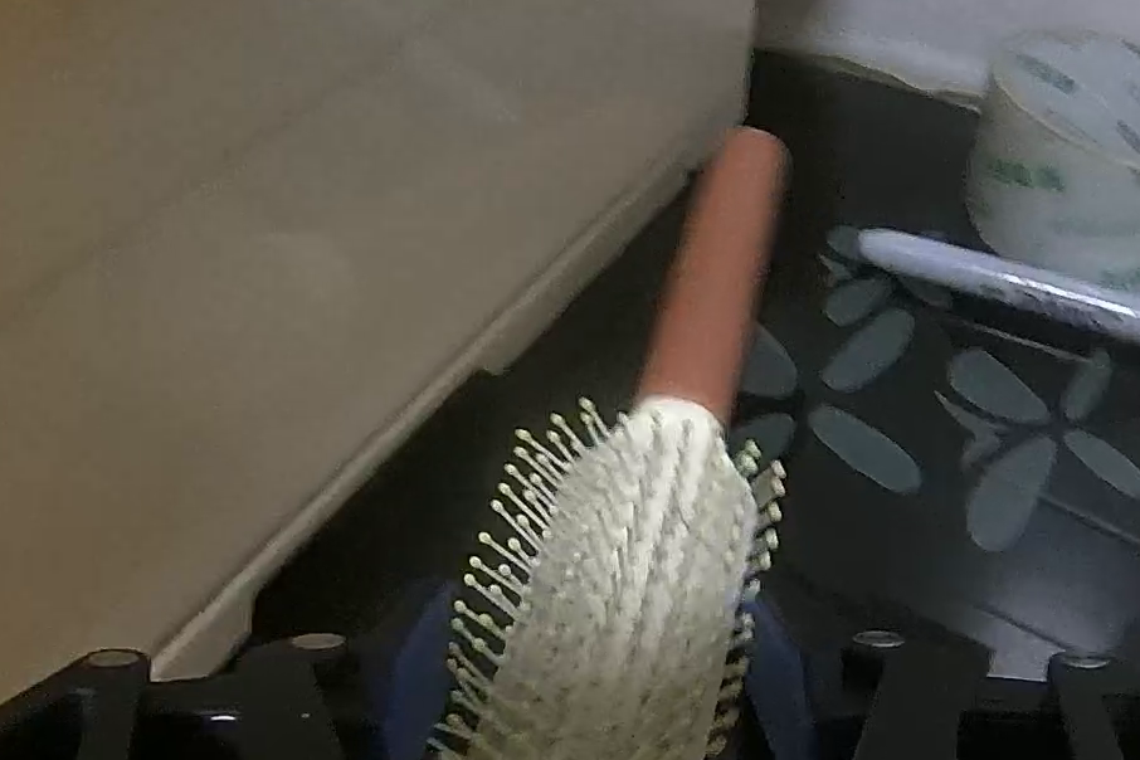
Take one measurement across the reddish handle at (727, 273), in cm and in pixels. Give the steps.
Physical span ≈ 2.3 cm
Endpoints: (673, 259), (762, 282)
Span in the image = √((762 - 673)² + (282 - 259)²) = 92 px
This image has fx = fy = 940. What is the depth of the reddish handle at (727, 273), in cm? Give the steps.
Depth = focal length · physical span / span in the image = 940 · 2.3 / 92 = 23.5 cm
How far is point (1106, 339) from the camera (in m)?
0.23
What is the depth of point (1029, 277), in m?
0.23
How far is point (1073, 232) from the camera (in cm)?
23.0
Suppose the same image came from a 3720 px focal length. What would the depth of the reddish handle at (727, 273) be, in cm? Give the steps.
Depth = focal length · physical span / span in the image = 3720 · 2.3 / 92 = 93.0 cm
